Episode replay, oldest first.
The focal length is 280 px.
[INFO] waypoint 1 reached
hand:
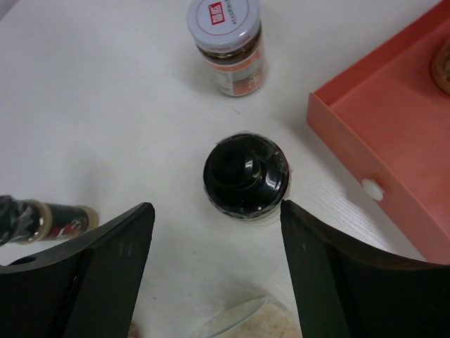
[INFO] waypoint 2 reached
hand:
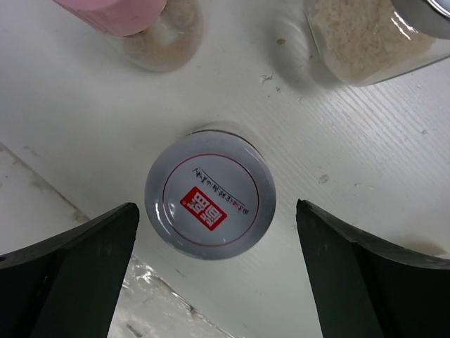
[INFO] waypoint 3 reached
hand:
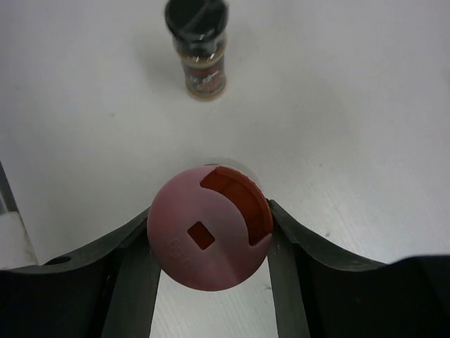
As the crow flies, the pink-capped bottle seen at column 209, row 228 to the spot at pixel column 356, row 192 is 7.9 inches.
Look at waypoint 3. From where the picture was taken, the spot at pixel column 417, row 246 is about 10.0 inches away.
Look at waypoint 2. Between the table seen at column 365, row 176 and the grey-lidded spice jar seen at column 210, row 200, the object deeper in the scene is the table.
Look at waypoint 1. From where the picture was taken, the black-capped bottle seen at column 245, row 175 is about 5.8 inches away.
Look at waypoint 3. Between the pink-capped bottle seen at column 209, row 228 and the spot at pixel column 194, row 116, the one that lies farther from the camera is the spot at pixel column 194, row 116.
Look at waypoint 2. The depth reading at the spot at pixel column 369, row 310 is 2.9 inches.
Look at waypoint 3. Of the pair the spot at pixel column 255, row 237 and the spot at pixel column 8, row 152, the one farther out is the spot at pixel column 8, row 152.
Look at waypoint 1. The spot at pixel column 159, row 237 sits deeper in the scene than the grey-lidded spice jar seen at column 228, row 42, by 3.0 inches.
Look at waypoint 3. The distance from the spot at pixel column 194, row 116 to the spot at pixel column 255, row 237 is 7.1 inches.
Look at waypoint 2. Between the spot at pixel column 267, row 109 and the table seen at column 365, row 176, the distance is 3.7 inches.
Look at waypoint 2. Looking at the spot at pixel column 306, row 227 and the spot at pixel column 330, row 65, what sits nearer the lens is the spot at pixel column 306, row 227.
